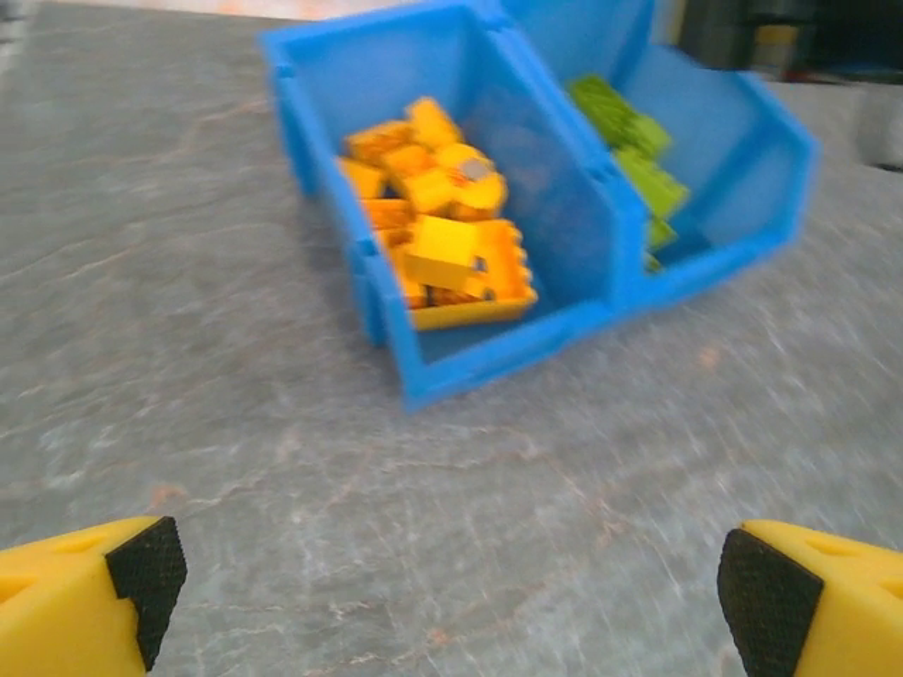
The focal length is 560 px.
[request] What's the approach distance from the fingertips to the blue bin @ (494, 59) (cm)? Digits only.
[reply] 34.5
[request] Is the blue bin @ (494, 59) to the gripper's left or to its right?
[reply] right
